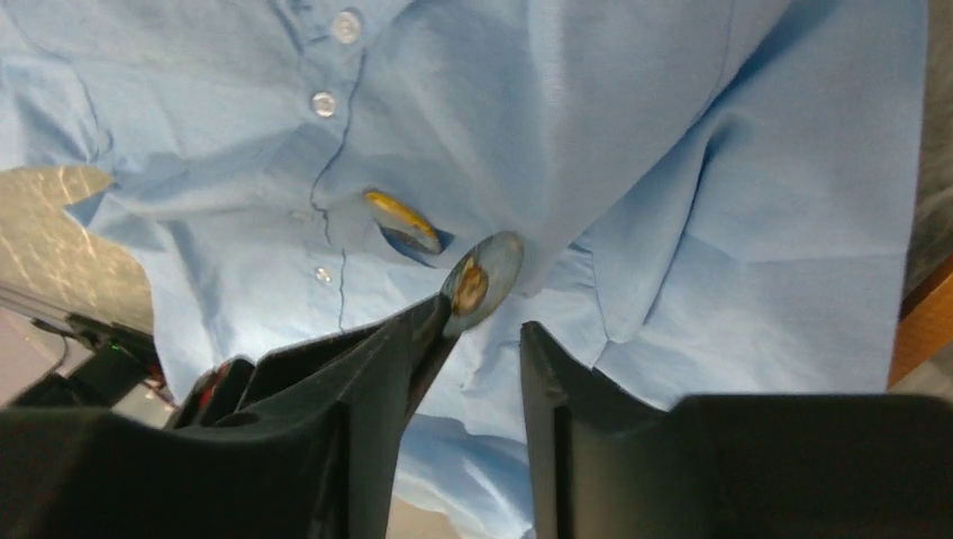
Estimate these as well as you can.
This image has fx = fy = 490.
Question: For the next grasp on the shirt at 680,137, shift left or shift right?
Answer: right

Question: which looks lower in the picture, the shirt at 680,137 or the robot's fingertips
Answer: the robot's fingertips

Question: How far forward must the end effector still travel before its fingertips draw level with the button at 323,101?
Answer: 13.7 cm

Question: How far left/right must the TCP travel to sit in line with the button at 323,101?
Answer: left by 7.6 cm

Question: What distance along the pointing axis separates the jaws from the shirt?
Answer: 5.6 cm

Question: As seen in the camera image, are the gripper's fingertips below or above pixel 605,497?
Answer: above

